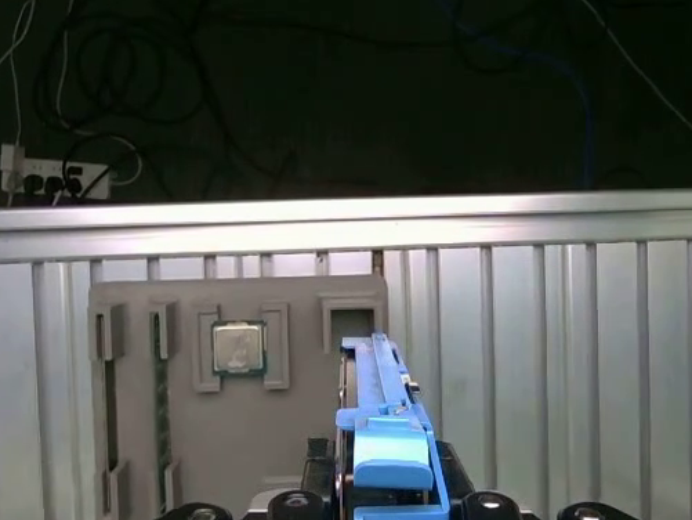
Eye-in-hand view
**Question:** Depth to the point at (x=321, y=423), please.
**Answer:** 39 cm.

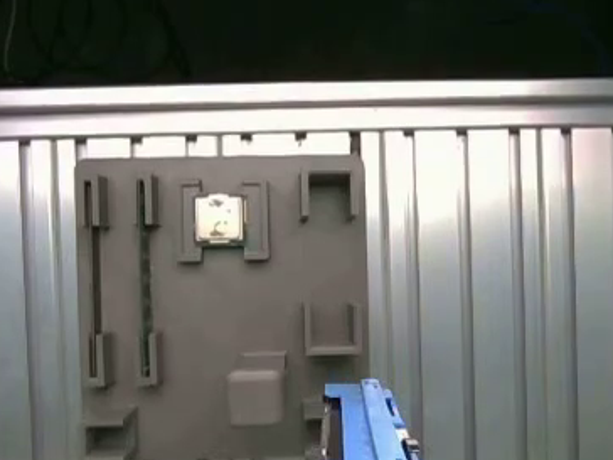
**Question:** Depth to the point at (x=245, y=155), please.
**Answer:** 49 cm.

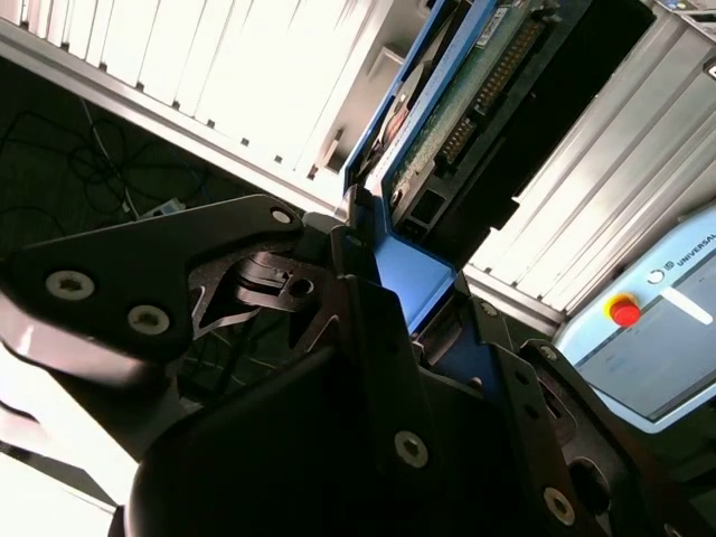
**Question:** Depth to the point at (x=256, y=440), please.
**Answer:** 6 cm.

